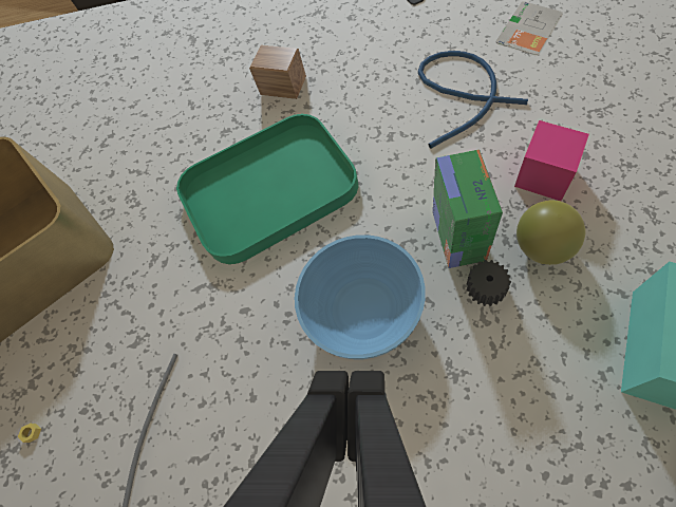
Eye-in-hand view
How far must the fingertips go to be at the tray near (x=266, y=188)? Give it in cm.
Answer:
35.7 cm.
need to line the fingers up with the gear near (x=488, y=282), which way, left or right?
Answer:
Right.
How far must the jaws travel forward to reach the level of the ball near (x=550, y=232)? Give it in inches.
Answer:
8.7 in.
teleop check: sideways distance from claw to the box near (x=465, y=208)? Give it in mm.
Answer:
Right by 75 mm.
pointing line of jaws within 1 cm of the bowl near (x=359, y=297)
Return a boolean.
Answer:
False
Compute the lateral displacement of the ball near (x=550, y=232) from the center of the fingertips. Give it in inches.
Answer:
Right by 5.9 in.
